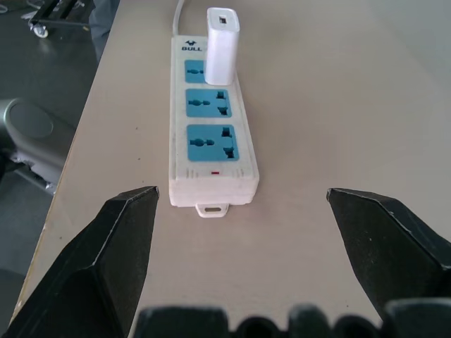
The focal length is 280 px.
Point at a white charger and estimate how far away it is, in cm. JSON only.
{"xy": [221, 46], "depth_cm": 20.4}
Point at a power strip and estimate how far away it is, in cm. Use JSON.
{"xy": [209, 137], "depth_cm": 19.1}
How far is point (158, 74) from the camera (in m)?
0.284
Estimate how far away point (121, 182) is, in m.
0.200
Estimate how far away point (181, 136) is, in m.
0.188
